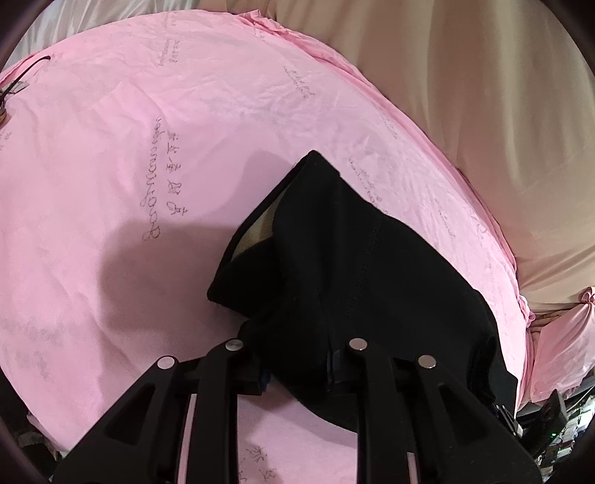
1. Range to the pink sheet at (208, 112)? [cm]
18.4
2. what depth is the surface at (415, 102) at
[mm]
372
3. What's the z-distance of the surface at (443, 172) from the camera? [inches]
17.0
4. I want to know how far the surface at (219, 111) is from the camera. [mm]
191
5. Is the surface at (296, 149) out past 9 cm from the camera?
yes
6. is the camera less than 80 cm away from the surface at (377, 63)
yes
